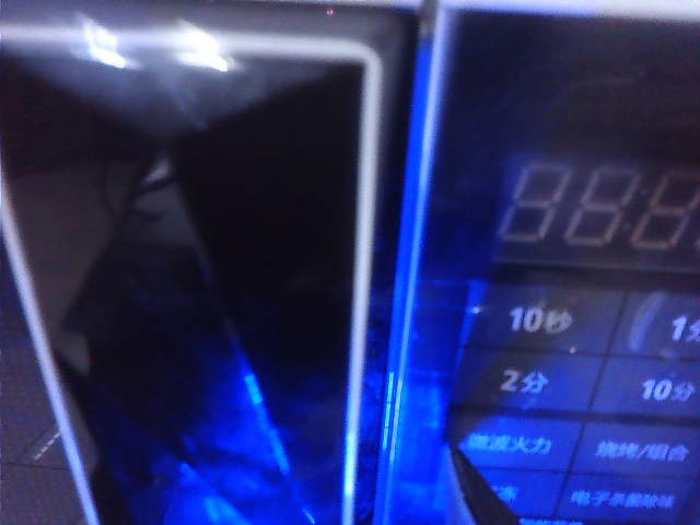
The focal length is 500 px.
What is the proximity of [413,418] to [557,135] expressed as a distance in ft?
0.198

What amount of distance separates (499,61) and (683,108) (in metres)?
0.029

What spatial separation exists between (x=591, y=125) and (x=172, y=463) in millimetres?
90

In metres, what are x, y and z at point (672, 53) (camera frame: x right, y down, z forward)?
(0.045, -0.030, 0.072)

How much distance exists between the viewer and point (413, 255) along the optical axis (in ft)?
0.283

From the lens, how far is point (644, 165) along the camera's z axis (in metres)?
0.079

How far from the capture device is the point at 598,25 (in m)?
0.070

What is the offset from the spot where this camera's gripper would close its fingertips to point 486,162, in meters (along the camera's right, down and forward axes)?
(0.030, -0.053, -0.017)

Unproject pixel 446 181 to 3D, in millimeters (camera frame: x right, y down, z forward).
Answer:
(15, -13, 81)

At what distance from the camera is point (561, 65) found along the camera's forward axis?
0.073 m

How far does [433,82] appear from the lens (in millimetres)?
74

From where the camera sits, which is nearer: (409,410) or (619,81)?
(619,81)

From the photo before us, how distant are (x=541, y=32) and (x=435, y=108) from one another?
0.018 meters

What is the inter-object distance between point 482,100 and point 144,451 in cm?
8.1

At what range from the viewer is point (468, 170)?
0.080 meters

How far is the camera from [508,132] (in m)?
0.077

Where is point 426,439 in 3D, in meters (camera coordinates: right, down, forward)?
(0.015, 0.037, 0.104)

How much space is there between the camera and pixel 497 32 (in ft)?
0.233

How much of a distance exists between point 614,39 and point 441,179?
0.031 metres

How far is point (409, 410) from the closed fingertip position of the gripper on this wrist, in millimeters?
21

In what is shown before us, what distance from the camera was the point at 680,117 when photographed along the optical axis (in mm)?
76
